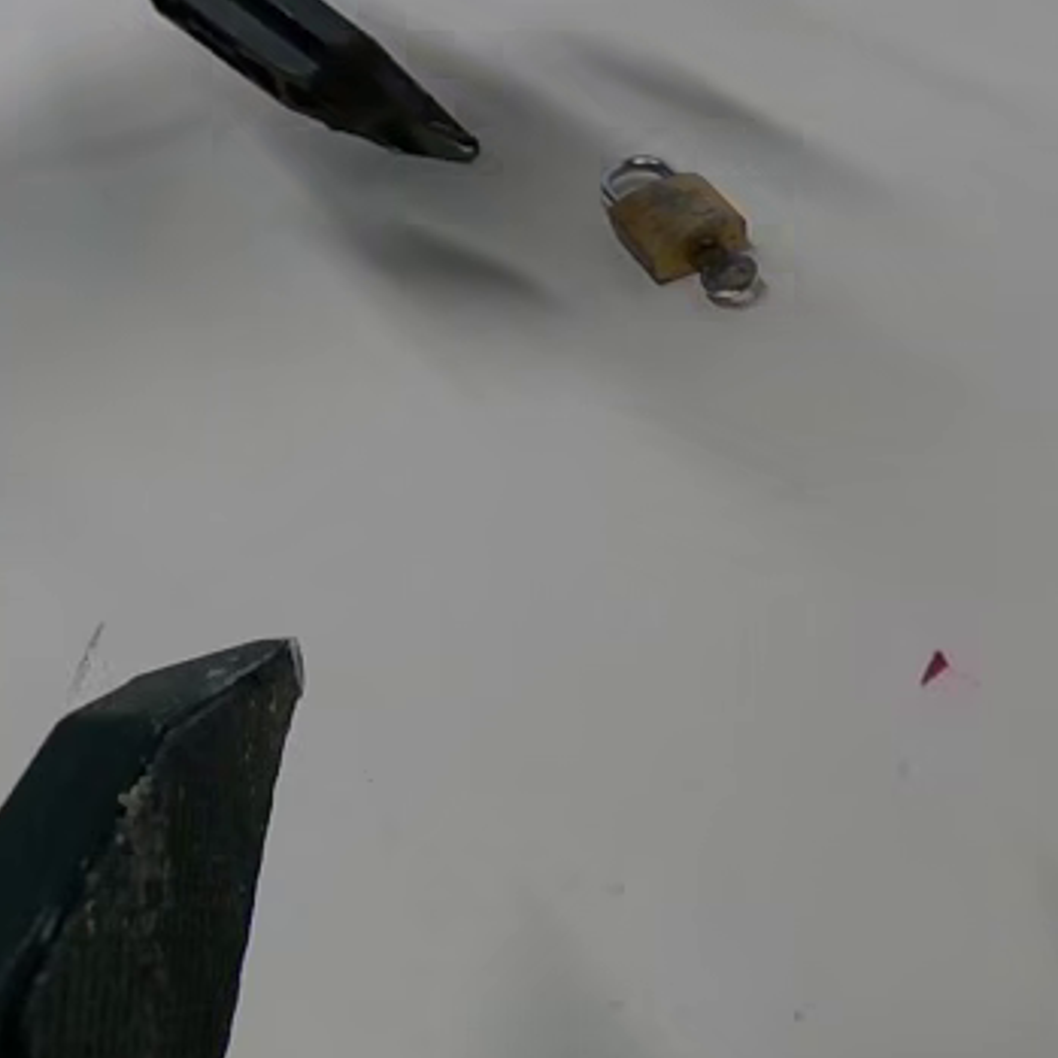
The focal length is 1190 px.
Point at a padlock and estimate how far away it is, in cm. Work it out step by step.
Position in the image: (677, 225)
Edge pixels: (644, 272), (722, 194)
Size in pixels = √((722 − 644)² + (272 − 194)²) = 110 px
Actual size ≈ 2.5 cm
Distance = focal length × actual size ÷ size in pixels = 1190 × 2.5 ÷ 110 = 27.0 cm
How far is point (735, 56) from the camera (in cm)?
31.6
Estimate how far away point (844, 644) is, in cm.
19.6
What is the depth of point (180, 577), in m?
0.229
